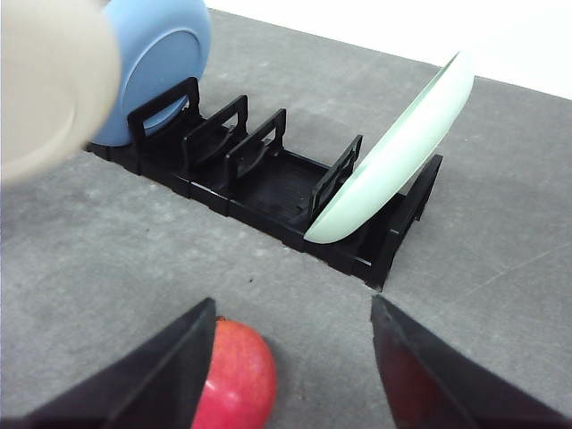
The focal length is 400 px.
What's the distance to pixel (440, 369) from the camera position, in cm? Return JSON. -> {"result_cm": 8.3}
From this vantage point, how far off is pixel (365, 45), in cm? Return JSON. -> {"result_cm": 73.0}
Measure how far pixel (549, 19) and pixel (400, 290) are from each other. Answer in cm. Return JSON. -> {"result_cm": 48.4}
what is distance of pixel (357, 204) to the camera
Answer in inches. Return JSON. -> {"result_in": 10.7}
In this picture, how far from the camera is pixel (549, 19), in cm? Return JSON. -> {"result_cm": 57.4}
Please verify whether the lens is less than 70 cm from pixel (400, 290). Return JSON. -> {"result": true}
